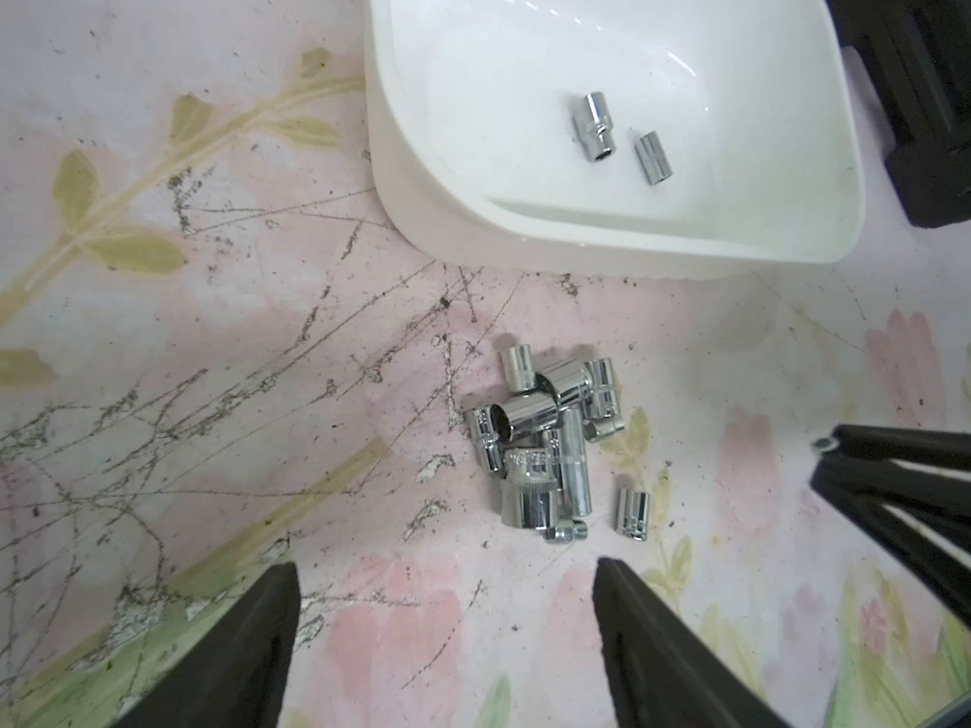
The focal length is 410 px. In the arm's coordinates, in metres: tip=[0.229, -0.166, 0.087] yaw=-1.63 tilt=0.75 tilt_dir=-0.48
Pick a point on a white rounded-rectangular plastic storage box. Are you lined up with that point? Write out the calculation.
White rounded-rectangular plastic storage box: pixel (723, 74)
Where the gripper would land if lowered vertically: (384, 531)
Gap right in the image ~ 0.194 m
Gap up in the image ~ 0.233 m
Image right, in the arm's axes = (cos(yaw), sin(yaw)) = (cos(-1.63), sin(-1.63)) = (-0.059, -0.998)
Image up, in the arm's axes = (-sin(yaw), cos(yaw)) = (0.998, -0.059)
Move = gap right * image right + gap up * image up = 0.194 * (-0.059, -0.998) + 0.233 * (0.998, -0.059) = (0.221, -0.207) m
New position = tip + move = (0.229, -0.166) + (0.221, -0.207) = (0.450, -0.373) m
Length of the move = sqrt(0.221**2 + (-0.207)**2) = 0.303 m
Lined up (within 0.02 m)? 0.303 >= 0.02, so no
